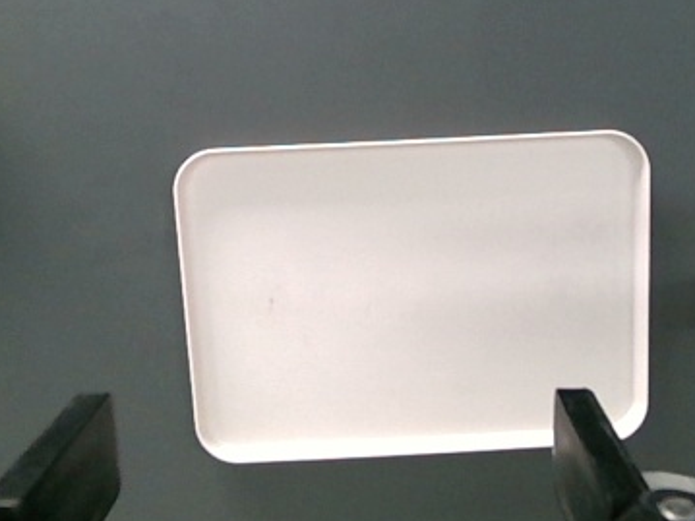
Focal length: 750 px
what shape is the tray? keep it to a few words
rectangle with rounded corners

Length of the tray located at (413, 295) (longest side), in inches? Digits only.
14.6

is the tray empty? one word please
yes

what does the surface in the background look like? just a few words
plain dark grey surface

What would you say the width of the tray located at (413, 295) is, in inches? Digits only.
10.3

